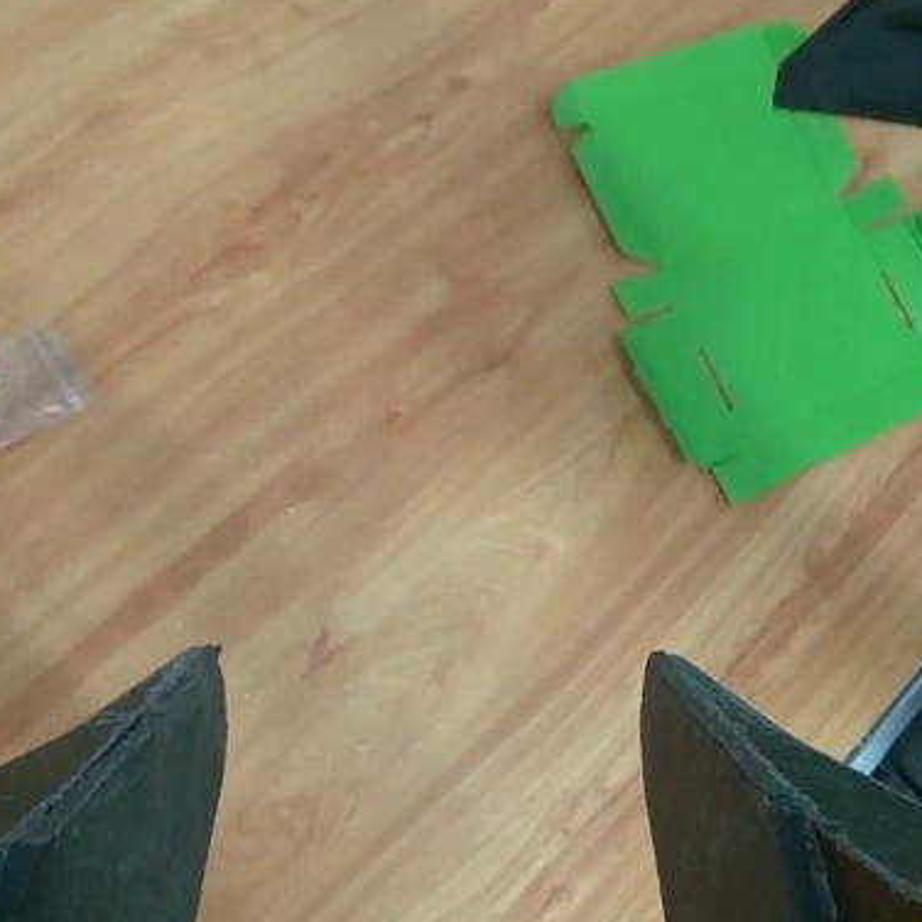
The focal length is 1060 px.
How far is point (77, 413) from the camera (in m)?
0.450
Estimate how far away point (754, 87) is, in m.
0.570
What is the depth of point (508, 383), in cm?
50.0
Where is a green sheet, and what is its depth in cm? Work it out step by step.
Pixel: (815, 302)
Endpoints: (682, 47), (874, 436)
Size in pixels = sqrt((874 - 682)^2 + (436 - 47)^2) = 434 px
True size ≈ 23.0 cm
Distance = focal length * true size / size in pixels = 1060 * 23.0 / 434 = 56.2 cm
